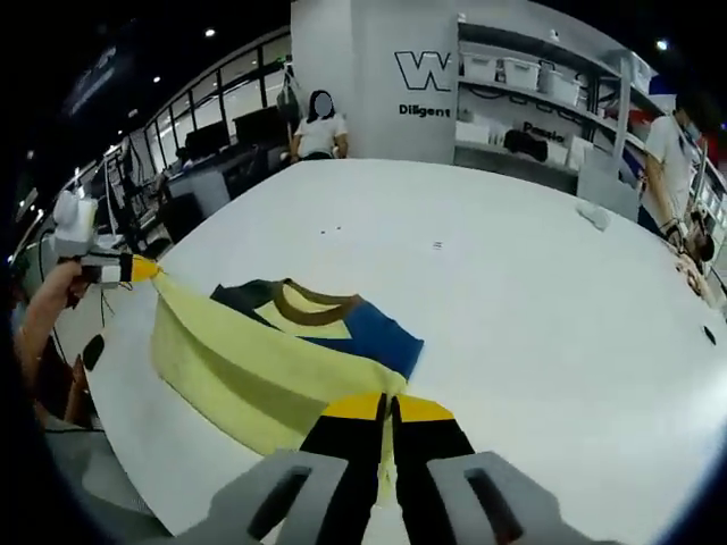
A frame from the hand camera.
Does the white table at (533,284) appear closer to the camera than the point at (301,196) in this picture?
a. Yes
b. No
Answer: a
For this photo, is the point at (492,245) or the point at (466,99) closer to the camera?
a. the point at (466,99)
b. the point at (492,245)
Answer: b
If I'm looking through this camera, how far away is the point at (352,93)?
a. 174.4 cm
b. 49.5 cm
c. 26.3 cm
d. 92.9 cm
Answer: a
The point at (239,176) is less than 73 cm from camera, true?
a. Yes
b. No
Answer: b
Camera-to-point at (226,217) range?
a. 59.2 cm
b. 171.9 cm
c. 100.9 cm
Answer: a
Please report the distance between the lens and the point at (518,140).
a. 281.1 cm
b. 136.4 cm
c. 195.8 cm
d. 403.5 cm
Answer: b
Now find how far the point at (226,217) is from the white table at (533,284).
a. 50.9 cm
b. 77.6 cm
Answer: b
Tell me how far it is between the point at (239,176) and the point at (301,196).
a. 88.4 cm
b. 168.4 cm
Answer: b
